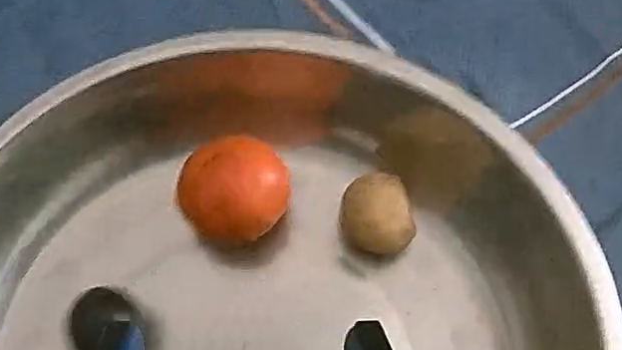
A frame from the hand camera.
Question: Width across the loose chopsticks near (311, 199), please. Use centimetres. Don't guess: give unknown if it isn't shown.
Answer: unknown

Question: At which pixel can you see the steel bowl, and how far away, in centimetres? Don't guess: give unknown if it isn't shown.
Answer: (570, 253), 16.6 centimeters

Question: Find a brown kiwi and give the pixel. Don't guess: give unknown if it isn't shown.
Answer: (376, 213)

